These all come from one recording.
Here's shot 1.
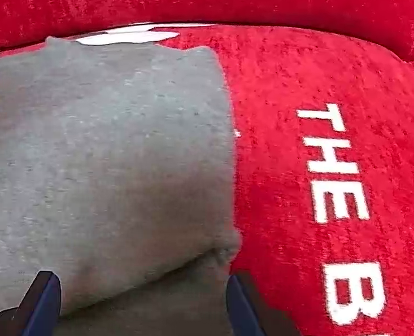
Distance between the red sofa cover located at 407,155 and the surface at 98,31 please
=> Straight line: 29.6 cm.
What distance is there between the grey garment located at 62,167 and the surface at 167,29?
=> approx 19.3 cm
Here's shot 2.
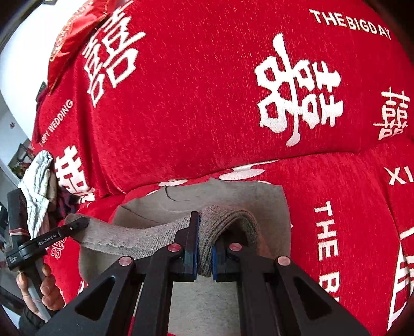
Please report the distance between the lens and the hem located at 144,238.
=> The hem located at 144,238 sits about 17.0 cm away.
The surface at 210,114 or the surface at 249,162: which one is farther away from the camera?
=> That would be the surface at 249,162.
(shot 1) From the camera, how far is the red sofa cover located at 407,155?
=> That's 21.5 cm.
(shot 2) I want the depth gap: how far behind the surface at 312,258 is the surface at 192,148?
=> That's about 15.9 cm.
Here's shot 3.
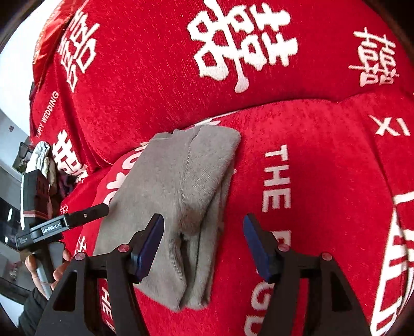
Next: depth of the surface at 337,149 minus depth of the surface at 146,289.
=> Depth difference is 3.0 cm.
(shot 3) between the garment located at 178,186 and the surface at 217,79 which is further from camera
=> The surface at 217,79 is deeper.
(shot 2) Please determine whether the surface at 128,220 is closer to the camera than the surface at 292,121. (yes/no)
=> No.
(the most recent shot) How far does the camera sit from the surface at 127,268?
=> The depth is 6.3 cm.
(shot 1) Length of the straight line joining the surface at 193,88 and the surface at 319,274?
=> Looks like 13.0 cm.
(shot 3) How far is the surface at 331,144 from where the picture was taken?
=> Roughly 17.3 cm from the viewpoint.
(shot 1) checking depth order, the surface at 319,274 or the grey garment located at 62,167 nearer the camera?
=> The surface at 319,274 sits closer.
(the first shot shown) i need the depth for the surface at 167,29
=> 31.7 cm.
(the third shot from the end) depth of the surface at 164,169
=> 18.1 cm, roughly.
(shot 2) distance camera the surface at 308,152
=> It's 28.8 cm away.
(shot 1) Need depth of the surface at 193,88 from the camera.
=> That's 21.2 cm.
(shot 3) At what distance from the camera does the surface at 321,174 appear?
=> Maybe 15.7 cm.
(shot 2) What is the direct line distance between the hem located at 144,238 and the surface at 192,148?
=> My estimate is 20.6 cm.
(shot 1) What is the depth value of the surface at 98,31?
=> Estimated at 31.9 cm.
